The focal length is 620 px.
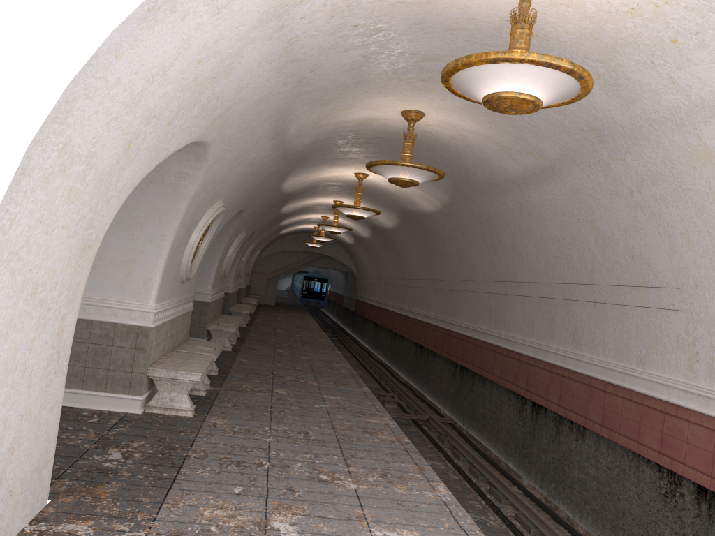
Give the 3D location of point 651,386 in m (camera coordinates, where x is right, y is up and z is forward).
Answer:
(3.28, -1.32, 6.89)

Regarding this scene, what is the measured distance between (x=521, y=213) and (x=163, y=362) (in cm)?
553

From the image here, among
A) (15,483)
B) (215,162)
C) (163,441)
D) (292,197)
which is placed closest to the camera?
(15,483)

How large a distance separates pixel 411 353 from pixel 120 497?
49.0 feet

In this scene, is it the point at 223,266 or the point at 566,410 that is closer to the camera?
the point at 566,410

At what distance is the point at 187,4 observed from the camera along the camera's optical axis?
3108mm

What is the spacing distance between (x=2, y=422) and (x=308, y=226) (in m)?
24.0

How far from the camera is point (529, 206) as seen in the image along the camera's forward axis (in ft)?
29.3

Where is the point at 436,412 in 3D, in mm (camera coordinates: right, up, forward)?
(1869, -3400, 14602)

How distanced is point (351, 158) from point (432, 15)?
613cm

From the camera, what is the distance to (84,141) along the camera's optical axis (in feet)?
10.5

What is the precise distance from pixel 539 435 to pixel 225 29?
8.09 m

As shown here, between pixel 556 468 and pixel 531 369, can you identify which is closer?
pixel 556 468

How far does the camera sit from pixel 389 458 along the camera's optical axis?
6493 mm

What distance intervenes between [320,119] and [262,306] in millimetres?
23933

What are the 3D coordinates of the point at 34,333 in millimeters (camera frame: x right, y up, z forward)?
(-1835, -375, 3519)

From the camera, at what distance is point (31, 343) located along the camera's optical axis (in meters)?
3.50

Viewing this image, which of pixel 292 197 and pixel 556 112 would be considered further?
pixel 292 197

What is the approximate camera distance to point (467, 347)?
44.2 ft

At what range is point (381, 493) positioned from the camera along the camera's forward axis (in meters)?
5.34

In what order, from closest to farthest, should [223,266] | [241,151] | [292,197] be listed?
[241,151], [223,266], [292,197]

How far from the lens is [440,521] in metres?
4.87

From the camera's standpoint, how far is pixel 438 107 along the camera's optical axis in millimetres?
7474
